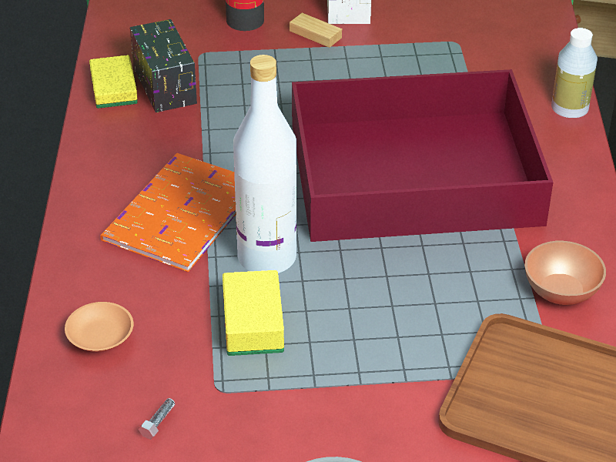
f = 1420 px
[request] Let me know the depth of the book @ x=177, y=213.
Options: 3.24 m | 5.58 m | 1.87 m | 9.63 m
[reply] 1.87 m
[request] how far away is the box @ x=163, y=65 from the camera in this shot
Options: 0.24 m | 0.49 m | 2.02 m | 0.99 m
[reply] 2.02 m
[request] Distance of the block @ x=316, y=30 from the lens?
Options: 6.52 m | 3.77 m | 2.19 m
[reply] 2.19 m
